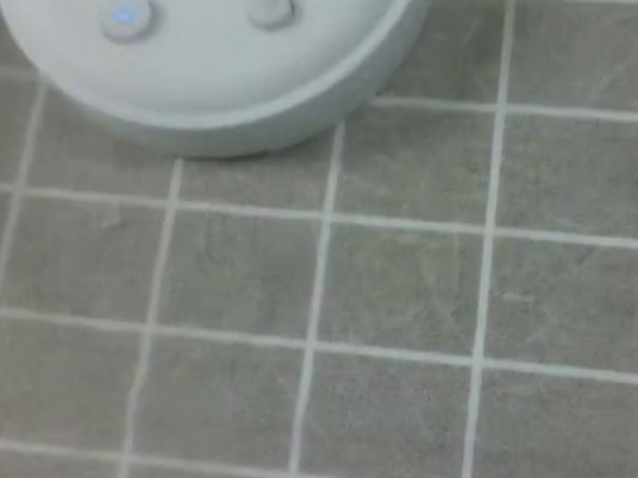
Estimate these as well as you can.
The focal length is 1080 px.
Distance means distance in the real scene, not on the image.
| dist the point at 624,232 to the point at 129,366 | 6 inches. |
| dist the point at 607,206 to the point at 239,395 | 5 inches. |
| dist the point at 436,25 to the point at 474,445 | 5 inches. |
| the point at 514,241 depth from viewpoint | 12 inches. |
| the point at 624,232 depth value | 12 inches. |
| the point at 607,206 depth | 12 inches. |
